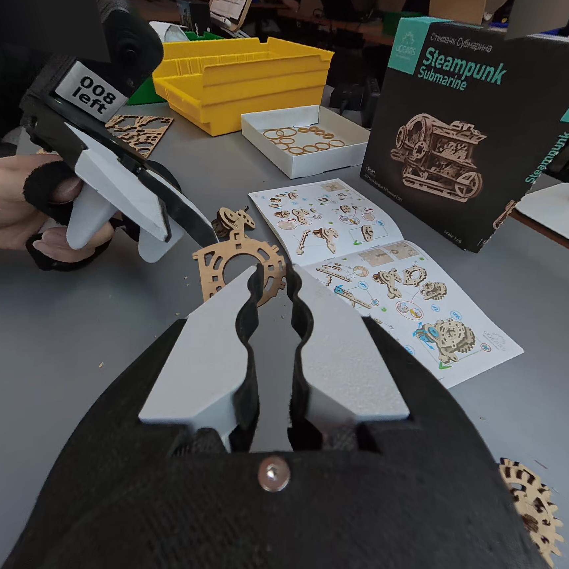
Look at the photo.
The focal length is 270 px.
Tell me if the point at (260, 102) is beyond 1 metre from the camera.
nope
